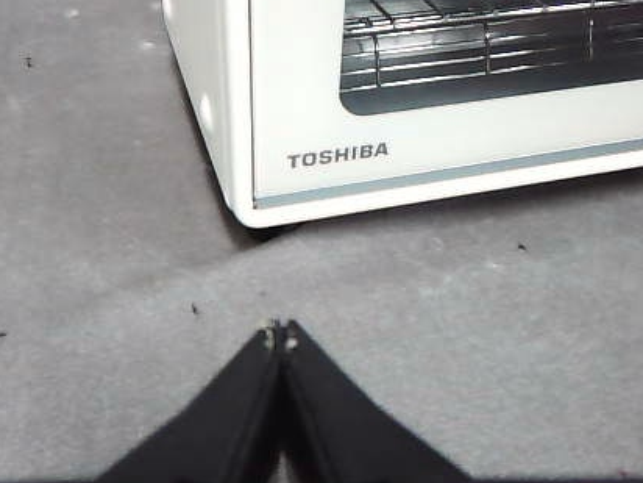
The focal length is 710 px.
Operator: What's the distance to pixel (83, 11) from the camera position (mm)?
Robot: Pixel (83, 11) sits about 496 mm away.
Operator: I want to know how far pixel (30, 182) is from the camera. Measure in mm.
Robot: Somewhere near 335 mm.
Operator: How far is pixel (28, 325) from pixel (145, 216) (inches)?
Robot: Around 3.0 in.
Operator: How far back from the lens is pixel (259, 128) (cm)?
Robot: Approximately 25.3 cm.
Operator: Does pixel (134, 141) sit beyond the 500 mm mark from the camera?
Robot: No.
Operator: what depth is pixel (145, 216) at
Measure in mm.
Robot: That's 319 mm.
